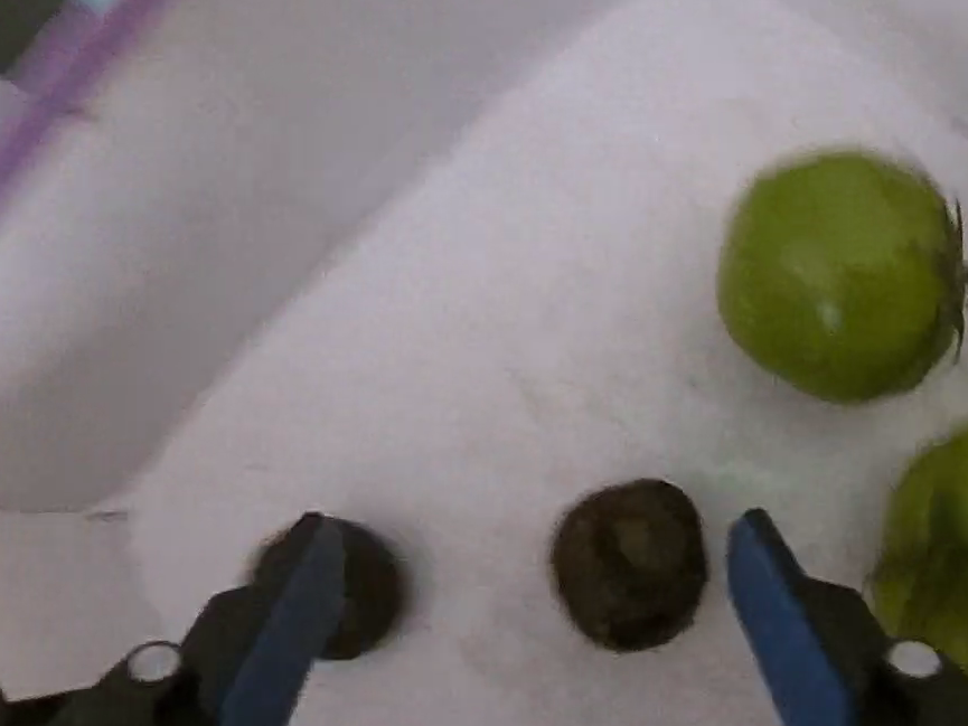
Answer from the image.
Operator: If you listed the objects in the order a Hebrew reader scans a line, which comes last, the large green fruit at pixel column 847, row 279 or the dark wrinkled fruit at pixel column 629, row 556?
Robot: The dark wrinkled fruit.
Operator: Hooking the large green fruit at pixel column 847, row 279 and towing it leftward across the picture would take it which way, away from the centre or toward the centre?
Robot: Toward the centre.
